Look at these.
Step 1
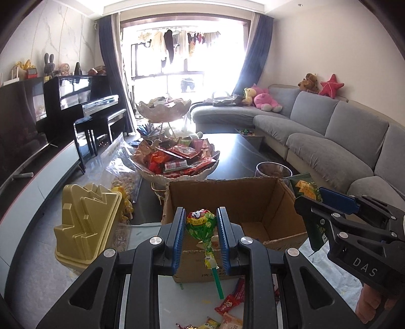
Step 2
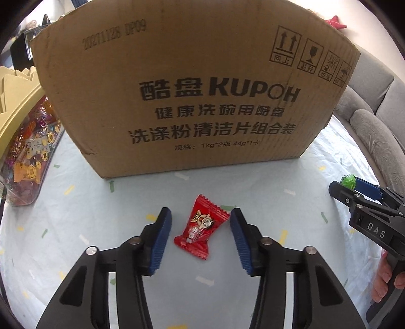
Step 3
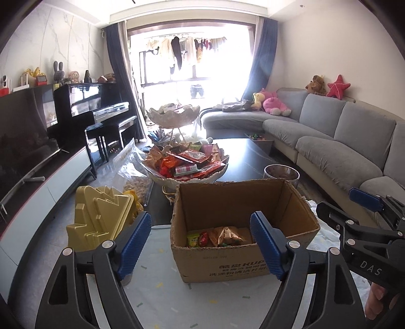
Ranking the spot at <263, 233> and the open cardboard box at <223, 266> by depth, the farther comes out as the open cardboard box at <223, 266>.
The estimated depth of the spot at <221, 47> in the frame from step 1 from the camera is two hundred sixty-three centimetres.
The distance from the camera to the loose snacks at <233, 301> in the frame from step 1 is twenty-one centimetres.
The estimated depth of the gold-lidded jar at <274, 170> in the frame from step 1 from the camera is thirty-nine centimetres.
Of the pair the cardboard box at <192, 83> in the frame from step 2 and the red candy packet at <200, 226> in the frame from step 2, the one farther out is the red candy packet.
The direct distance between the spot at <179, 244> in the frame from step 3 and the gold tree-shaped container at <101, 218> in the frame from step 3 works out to fifteen centimetres.
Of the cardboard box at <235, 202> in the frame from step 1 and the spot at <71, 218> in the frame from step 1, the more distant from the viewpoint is the cardboard box at <235, 202> in the frame from step 1.
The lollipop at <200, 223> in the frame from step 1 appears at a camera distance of eleven centimetres.
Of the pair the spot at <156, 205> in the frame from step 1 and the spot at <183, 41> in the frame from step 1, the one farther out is the spot at <183, 41> in the frame from step 1.
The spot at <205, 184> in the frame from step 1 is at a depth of twenty-nine centimetres.
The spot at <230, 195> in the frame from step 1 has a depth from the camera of thirty-one centimetres.
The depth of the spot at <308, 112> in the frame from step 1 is one hundred forty-five centimetres.
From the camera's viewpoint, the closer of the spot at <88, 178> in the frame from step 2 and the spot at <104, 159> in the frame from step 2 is the spot at <104, 159> in the frame from step 2.
